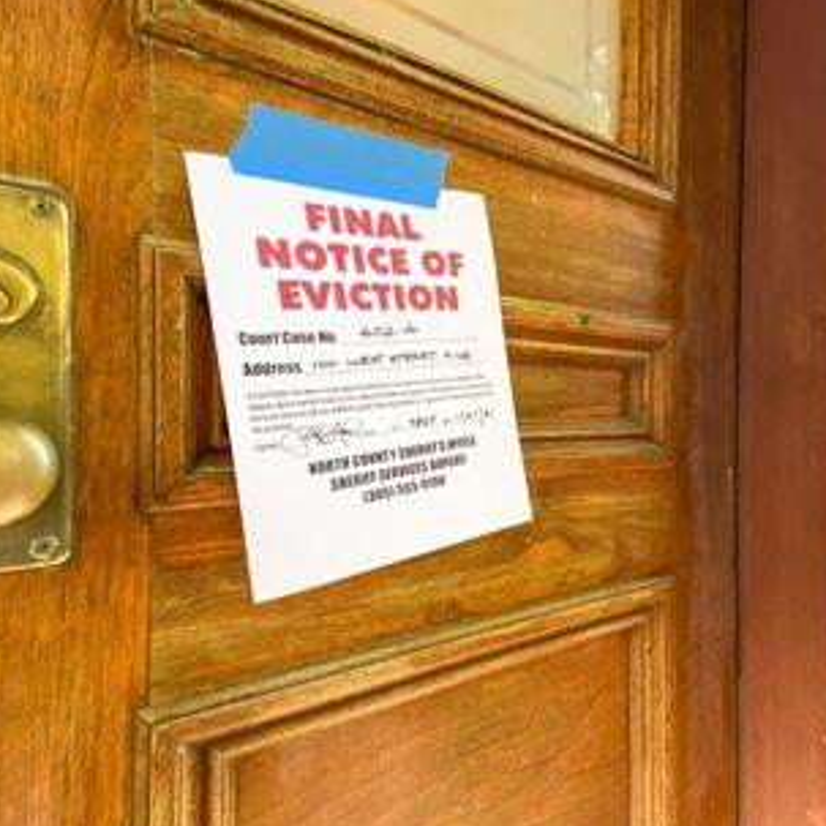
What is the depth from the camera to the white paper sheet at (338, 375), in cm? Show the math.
Edge pixels: (200, 152), (270, 601)
Actual size parallel to the image plane ≈ 32.0 cm
Size in the image = √((270 - 200)² + (601 - 152)²) = 454 px
Focal length ≈ 650 px
Depth = focal length × actual size / size in the image = 650 × 32.0 / 454 = 45.8 cm
